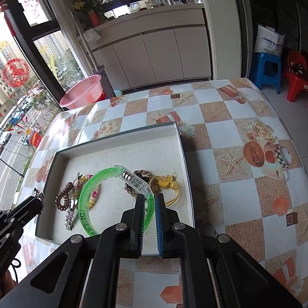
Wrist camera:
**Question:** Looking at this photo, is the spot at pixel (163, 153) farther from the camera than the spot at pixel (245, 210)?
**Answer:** yep

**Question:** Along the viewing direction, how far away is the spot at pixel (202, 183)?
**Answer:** approximately 21.4 centimeters

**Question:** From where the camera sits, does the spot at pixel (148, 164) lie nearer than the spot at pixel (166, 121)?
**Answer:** yep

